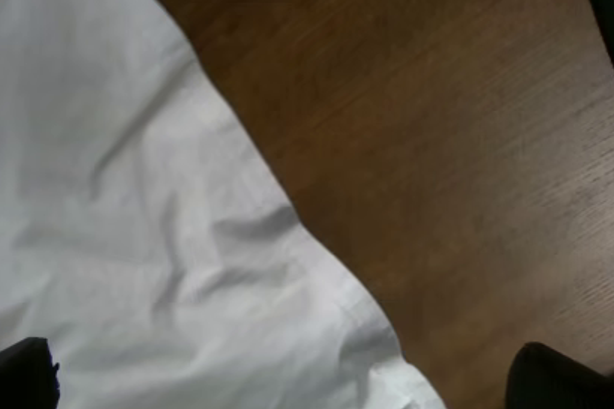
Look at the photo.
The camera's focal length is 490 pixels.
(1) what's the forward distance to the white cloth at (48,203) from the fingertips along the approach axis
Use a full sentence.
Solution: Projected onto the approach axis, the distance from the fingertips to the white cloth comes to 21.0 cm.
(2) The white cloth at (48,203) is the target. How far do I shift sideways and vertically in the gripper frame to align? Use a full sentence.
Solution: The sideways and vertical offset from the gripper's axis to the white cloth at (48,203) is 15.4 cm to the left and 7.0 cm down.
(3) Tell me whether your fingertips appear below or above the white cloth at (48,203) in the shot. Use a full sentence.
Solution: The fingertips appear below the white cloth at (48,203) in the shot.
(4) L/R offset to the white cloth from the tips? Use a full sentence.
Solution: Relative to the jaws, the side-to-side position of the white cloth is 15.4 cm to the left.
